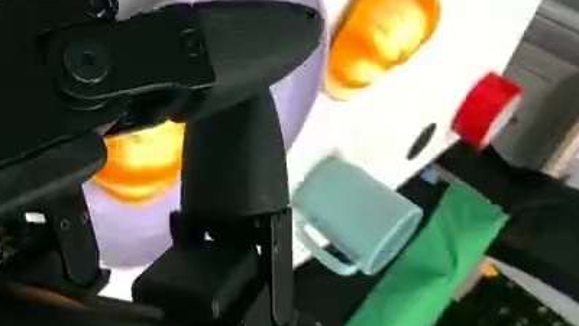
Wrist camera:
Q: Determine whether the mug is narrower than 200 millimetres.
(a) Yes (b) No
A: a
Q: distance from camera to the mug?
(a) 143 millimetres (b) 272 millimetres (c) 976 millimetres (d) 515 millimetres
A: d
